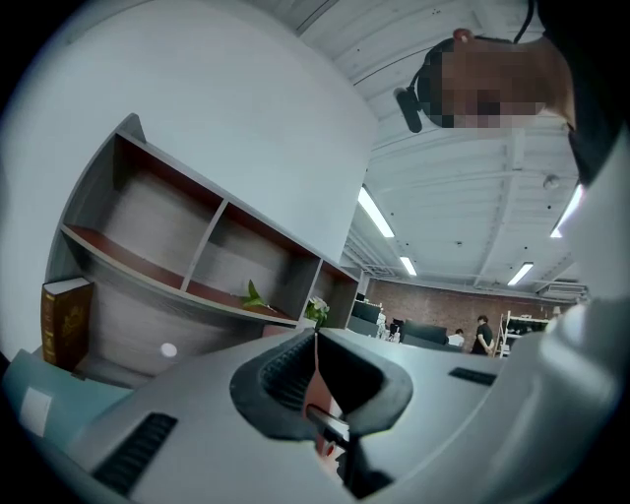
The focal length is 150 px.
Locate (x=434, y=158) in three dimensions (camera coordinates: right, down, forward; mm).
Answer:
(1407, -1113, 1254)

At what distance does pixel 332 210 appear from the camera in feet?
2.281

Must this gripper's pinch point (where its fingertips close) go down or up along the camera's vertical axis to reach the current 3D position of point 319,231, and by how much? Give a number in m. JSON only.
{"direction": "up", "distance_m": 0.154}

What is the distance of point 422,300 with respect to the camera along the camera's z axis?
3.983 metres

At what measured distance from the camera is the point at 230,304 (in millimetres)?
308

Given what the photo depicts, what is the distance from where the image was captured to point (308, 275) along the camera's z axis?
0.467m

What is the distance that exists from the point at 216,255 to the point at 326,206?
1.643 ft

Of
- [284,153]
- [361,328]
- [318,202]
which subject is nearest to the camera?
[284,153]

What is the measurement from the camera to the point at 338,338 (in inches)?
3.60

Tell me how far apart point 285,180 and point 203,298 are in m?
0.474

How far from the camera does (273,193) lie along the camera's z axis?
49.4 centimetres

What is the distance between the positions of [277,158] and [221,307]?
20.61 inches

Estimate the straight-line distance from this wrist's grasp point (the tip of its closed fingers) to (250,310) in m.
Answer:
0.285

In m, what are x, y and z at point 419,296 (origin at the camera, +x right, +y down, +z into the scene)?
(3.441, 1.362, 4.095)

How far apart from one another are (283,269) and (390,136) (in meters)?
1.846

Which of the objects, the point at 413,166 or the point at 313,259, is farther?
the point at 413,166

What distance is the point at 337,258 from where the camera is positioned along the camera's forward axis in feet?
2.406

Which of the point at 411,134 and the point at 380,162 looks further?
the point at 380,162

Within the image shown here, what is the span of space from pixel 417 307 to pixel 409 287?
2.342 ft

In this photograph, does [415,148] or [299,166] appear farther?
[415,148]

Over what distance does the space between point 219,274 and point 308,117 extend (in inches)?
31.28

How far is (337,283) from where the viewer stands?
691 mm

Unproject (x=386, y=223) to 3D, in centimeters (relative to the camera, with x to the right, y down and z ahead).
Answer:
(110.6, -46.7, 208.6)

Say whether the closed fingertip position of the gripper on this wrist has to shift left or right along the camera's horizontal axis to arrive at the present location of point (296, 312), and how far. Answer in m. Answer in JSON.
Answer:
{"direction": "left", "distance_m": 0.058}

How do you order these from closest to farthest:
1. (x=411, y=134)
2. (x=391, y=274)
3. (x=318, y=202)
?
(x=318, y=202) < (x=411, y=134) < (x=391, y=274)

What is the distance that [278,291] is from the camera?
51.5 centimetres

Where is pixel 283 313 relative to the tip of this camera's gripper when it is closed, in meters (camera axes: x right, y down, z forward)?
(-0.101, 0.134, 0.338)
